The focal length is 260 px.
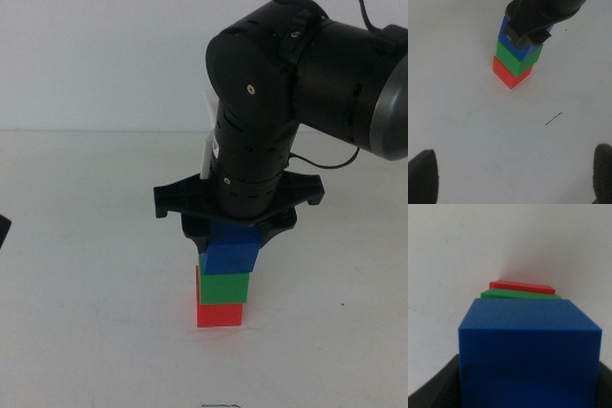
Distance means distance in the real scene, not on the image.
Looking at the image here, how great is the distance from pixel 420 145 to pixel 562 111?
244 mm

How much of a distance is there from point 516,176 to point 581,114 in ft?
0.509

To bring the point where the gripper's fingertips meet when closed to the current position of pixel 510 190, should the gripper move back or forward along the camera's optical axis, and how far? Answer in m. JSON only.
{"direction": "forward", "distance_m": 0.274}

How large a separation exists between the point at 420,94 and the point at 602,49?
0.352 meters

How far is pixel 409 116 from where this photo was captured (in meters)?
0.435

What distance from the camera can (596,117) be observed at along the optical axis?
1.463 feet

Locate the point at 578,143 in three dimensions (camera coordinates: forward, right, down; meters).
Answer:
(0.426, 0.114, 0.069)

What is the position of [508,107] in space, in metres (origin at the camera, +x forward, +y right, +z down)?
(0.447, -0.002, 0.009)

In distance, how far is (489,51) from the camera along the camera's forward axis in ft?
1.616

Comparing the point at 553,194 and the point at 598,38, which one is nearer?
the point at 553,194

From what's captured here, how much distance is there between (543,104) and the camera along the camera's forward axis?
0.452 meters

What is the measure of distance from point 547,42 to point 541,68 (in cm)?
5.9

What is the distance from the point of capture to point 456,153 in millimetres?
412

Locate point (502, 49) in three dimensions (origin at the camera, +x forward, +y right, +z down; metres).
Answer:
(0.363, -0.011, -0.074)

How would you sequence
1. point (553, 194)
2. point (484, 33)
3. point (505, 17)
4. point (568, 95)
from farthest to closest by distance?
point (484, 33)
point (568, 95)
point (553, 194)
point (505, 17)

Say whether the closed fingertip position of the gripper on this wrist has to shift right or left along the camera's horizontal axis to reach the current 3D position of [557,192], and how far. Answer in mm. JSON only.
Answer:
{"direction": "right", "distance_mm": 68}

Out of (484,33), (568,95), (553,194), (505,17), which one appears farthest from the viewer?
(484,33)

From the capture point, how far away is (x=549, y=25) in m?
0.273

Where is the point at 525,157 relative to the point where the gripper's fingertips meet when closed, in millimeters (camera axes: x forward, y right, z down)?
(295, 21, 60)

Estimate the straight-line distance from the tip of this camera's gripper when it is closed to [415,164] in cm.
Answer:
4.5

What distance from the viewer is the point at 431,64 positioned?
0.477 meters

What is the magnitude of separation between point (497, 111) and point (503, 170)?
0.332ft

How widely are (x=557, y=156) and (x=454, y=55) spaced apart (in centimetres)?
26.4

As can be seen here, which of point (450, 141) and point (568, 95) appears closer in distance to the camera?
point (450, 141)

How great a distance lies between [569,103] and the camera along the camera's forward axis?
454 mm

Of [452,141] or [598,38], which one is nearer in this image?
[452,141]

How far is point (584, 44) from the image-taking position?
0.505m
